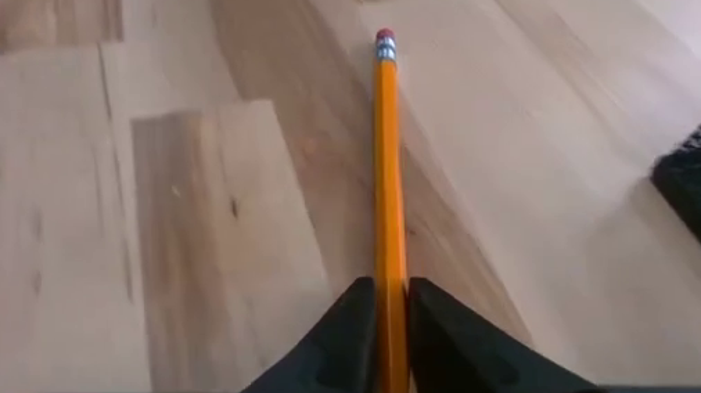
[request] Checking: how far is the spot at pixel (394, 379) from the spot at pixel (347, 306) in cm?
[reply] 2.1 cm
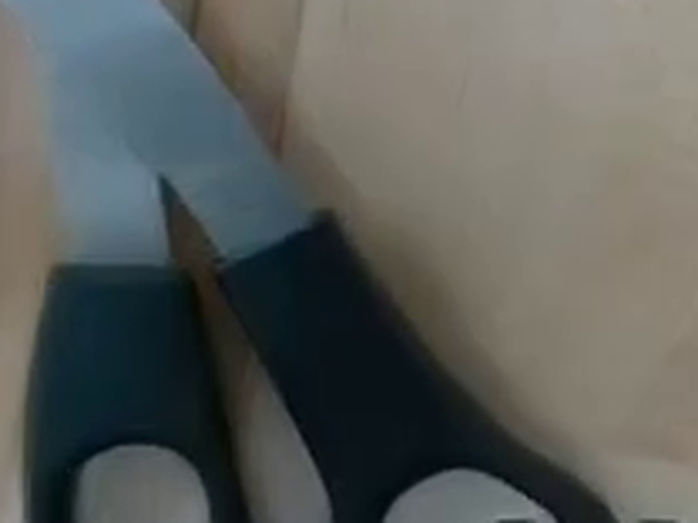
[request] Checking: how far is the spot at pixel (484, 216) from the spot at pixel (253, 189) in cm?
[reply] 2.8 cm
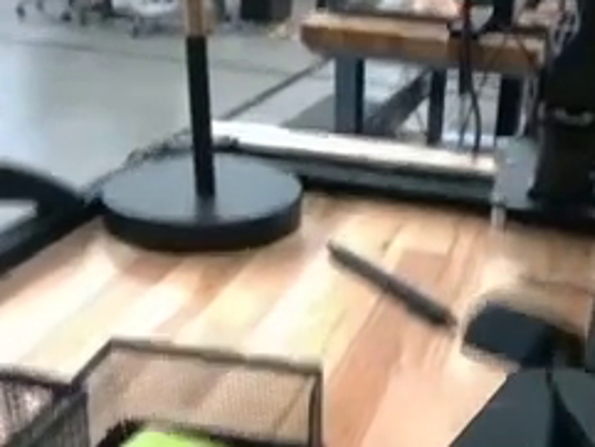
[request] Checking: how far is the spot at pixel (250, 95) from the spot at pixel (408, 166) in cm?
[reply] 357.1 cm
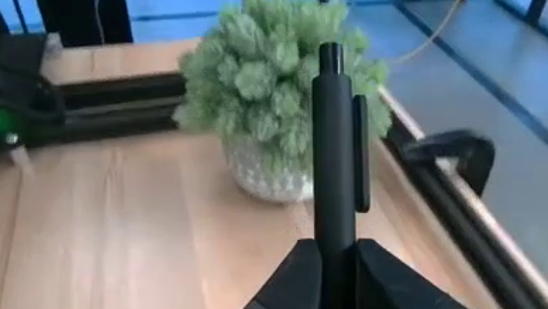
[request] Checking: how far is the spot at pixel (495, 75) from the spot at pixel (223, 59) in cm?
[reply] 236.7 cm
